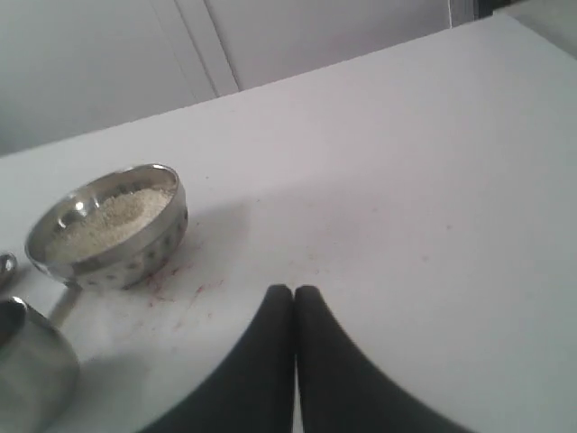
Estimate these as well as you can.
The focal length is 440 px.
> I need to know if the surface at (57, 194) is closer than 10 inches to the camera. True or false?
false
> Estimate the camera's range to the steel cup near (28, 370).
11.7 inches
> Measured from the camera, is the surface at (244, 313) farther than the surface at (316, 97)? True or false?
false
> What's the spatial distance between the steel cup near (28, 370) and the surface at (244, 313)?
5.8 inches
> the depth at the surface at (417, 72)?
25.2 inches
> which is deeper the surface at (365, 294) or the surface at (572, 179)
the surface at (572, 179)
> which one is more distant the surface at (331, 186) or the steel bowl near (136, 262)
the surface at (331, 186)
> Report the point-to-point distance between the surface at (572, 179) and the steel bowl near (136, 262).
14.9 inches
